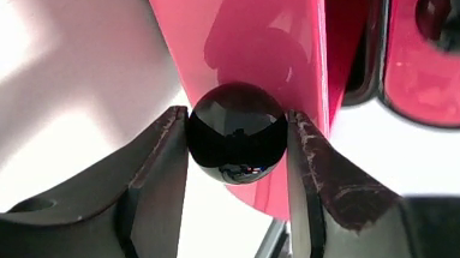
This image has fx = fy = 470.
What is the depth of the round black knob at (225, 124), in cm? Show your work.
Real size ≈ 3.0 cm
Edge pixels: (197, 103), (277, 163)
Size in pixels = √((277 - 197)² + (163 - 103)²) = 100 px
Distance from the camera = focal length · real size / size in pixels = 470 · 3.0 / 100 = 14.1 cm
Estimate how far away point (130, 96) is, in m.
0.248
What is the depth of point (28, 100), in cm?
18.3
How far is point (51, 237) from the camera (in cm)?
5.1
